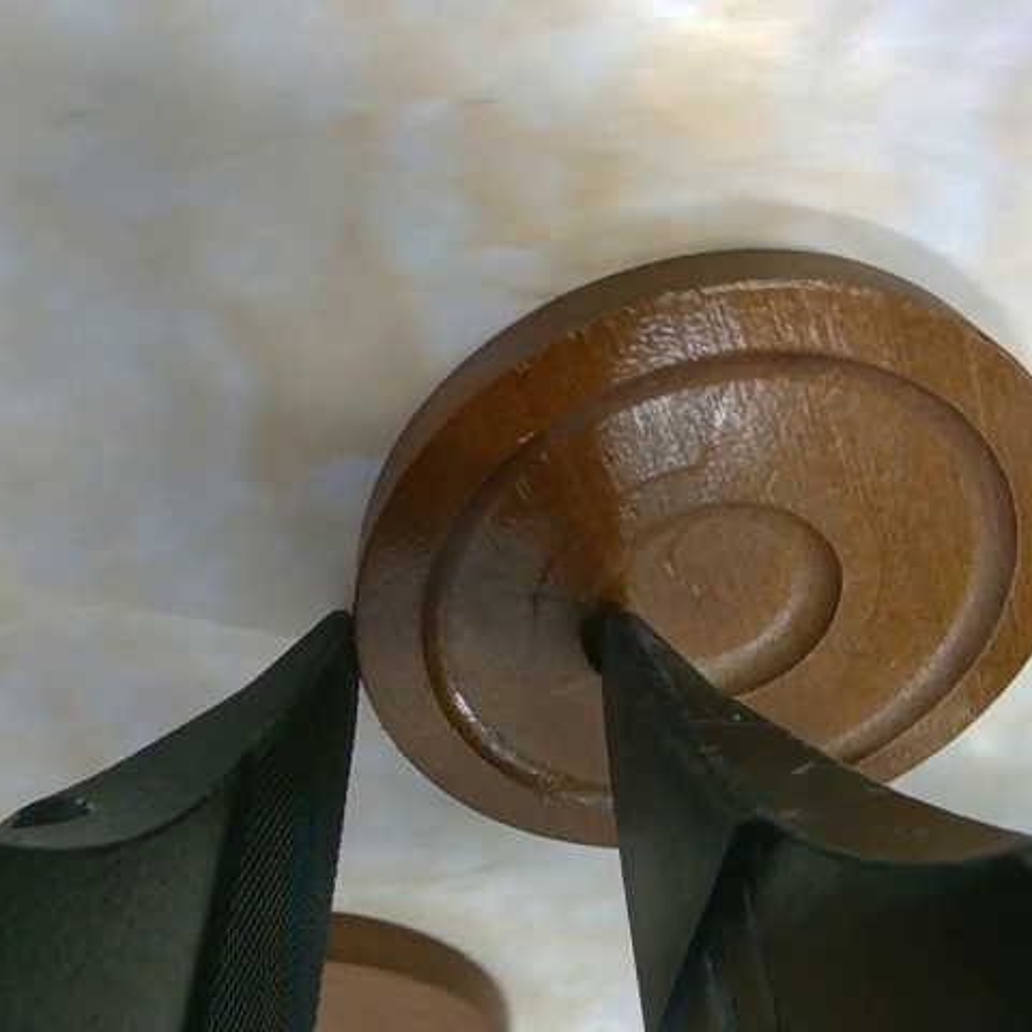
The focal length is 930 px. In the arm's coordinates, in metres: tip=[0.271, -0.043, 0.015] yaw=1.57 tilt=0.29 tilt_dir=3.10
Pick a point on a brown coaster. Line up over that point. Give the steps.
Brown coaster: pixel (747, 452)
Where the gripper would land: (480, 636)
Offset right in the picture ≈ 0.036 m
Offset up in the picture ≈ 0.036 m
Picture right, in the arm's axes = (cos(yaw), sin(yaw)) = (cos(1.57), sin(1.57)) = (0.001, 1.000)
Picture up, in the arm's axes = (-sin(yaw), cos(yaw)) = (-1.000, 0.001)
Move = offset right × picture right + offset up × picture up = 0.036 × (0.001, 1.000) + 0.036 × (-1.000, 0.001) = (-0.036, 0.036) m
New position = tip + move = (0.271, -0.043) + (-0.036, 0.036) = (0.235, -0.007) m
Length of the move = √((-0.036)² + 0.036²) = 0.051 m
Lined up before moving (within 0.02 m)? 0.051 ≥ 0.02, so no
